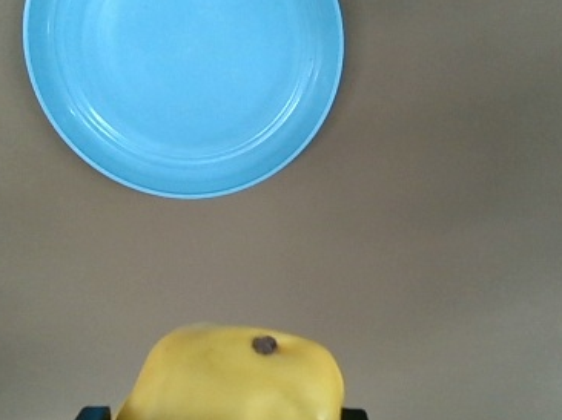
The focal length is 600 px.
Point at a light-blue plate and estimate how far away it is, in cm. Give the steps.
Location: (186, 32)
Opposite edges: (23, 36), (343, 36)
Size in pixels = 343 - 23 = 320 px
True size ≈ 19.8 cm
Distance = focal length · true size / size in pixels = 600 · 19.8 / 320 = 37.1 cm
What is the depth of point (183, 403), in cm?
14.5
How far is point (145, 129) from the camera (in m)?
0.408
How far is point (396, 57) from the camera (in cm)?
40.6
